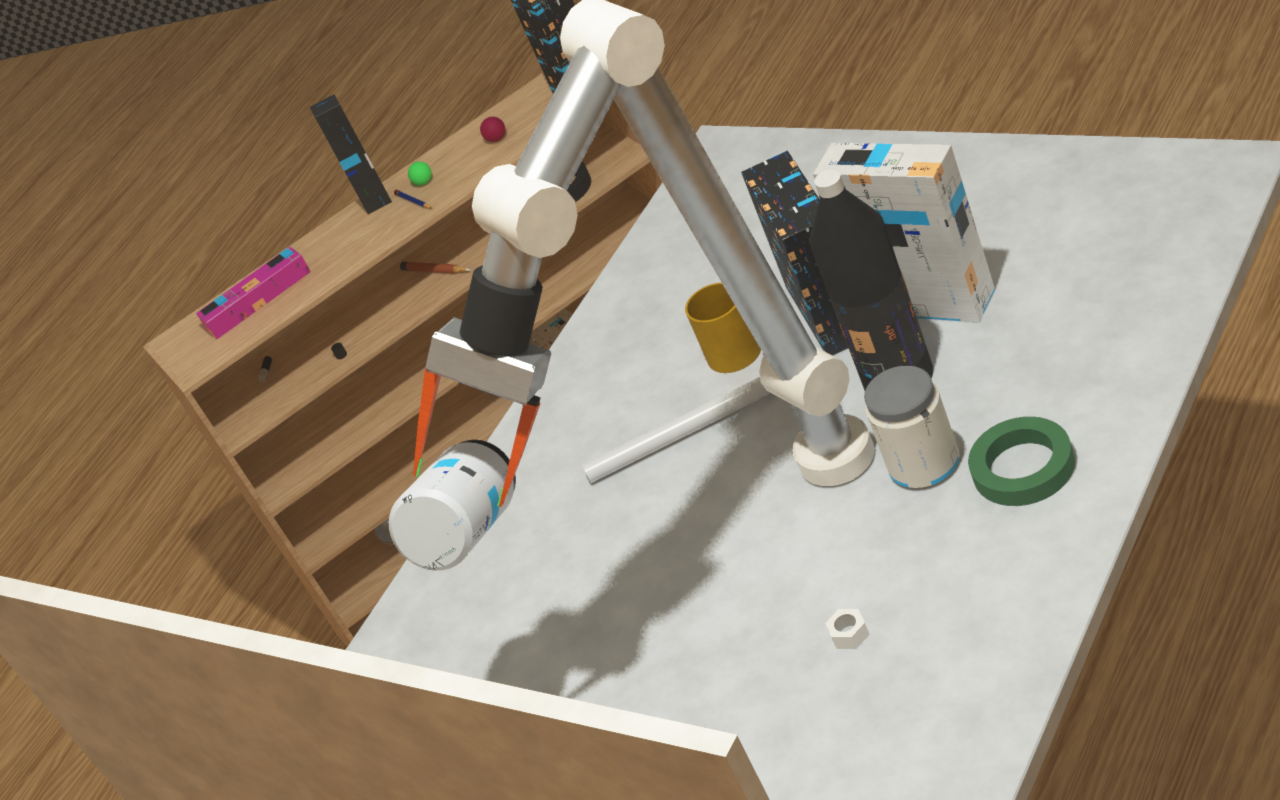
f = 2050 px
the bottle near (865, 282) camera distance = 2.33 m
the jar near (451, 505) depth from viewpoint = 2.00 m
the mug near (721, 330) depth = 2.55 m
